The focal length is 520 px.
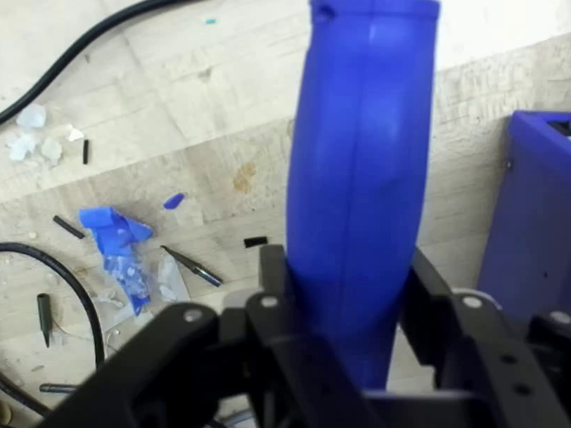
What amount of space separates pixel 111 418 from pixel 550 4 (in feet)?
0.835

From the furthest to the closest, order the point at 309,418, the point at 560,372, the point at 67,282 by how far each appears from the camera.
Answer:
1. the point at 67,282
2. the point at 560,372
3. the point at 309,418

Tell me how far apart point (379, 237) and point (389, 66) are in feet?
0.139

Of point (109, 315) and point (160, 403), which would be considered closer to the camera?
point (160, 403)

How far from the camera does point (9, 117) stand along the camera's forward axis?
0.888 feet

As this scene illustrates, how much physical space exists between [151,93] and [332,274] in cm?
17.4

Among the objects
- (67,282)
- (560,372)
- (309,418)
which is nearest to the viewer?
(309,418)

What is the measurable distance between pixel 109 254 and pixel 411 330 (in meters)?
0.207

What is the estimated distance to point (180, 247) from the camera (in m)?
0.307

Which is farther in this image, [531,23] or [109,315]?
[109,315]

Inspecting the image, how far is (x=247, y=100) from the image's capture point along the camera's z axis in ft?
0.882

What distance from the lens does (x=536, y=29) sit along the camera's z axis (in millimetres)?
250

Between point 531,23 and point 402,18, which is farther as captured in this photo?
point 531,23

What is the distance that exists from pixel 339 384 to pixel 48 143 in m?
0.247

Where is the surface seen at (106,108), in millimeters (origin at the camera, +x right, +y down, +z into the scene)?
(-97, -57, 274)

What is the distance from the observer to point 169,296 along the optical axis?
0.309m

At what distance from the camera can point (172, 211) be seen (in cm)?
29.7

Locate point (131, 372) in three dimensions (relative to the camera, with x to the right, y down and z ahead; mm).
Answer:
(-30, 30, 96)

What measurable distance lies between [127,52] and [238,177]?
0.087 meters

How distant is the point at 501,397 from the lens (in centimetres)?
9.0

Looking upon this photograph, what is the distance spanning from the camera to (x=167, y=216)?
0.299 m

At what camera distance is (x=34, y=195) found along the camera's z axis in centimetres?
29.7

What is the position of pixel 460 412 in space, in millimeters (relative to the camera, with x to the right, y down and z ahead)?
(31, 36, 95)
